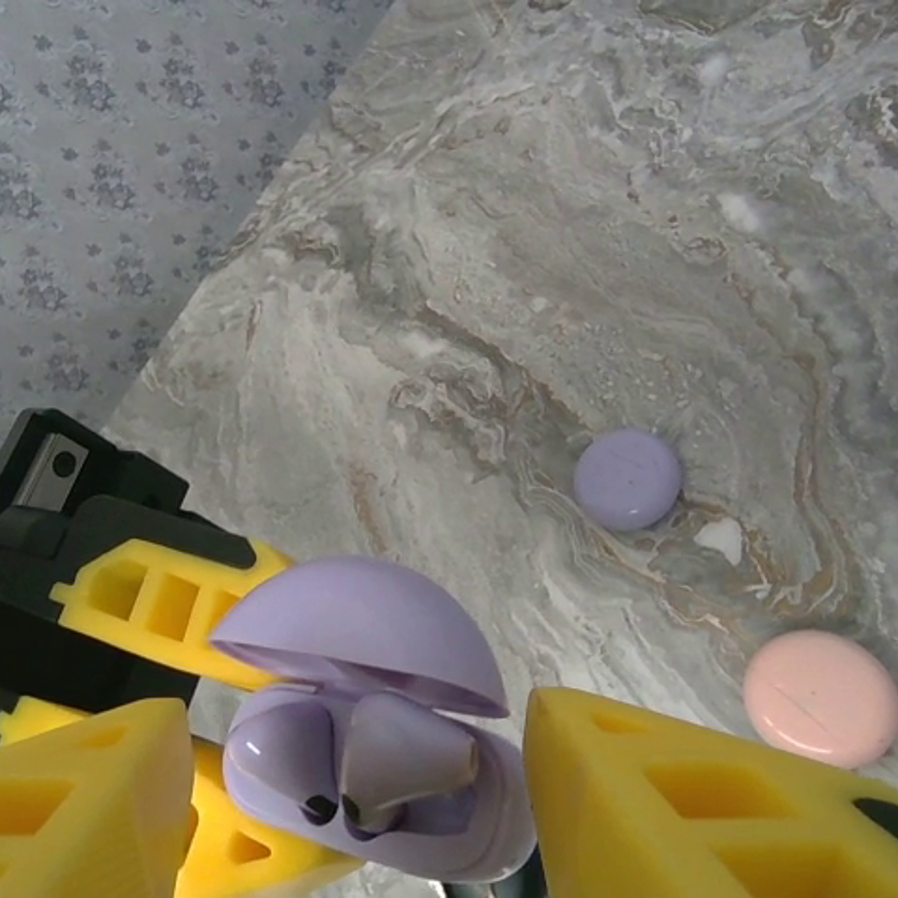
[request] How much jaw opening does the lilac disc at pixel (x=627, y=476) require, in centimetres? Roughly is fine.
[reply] 5 centimetres
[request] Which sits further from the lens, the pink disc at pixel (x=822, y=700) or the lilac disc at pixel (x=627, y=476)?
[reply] the lilac disc
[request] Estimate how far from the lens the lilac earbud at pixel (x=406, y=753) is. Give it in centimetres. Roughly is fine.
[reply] 9 centimetres
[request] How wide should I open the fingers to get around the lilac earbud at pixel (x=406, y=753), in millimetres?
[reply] 16 millimetres
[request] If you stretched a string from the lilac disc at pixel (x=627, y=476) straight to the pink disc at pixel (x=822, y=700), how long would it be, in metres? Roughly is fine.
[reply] 0.12 metres
